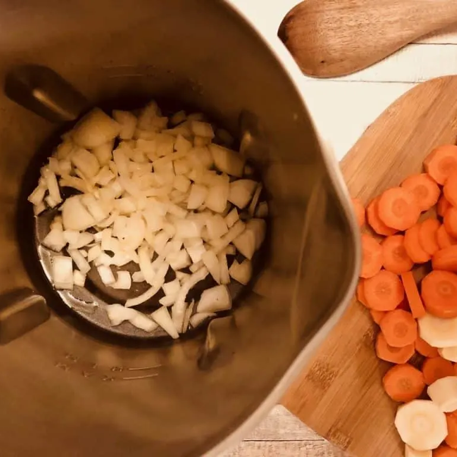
1. Tell me if the pale parsnip round at [421, 425] would slide into a 20 millimetres opening without touching the sides. Reply YES or NO.
NO.
2. Roughly how far is the pale parsnip round at [421, 425] from the sliced carrot at [445, 294] in the actual scene? A rough figure will do.
72 millimetres.
3. What's the depth of the pale parsnip round at [421, 425] in this frame? A rough figure will do.
446 millimetres.
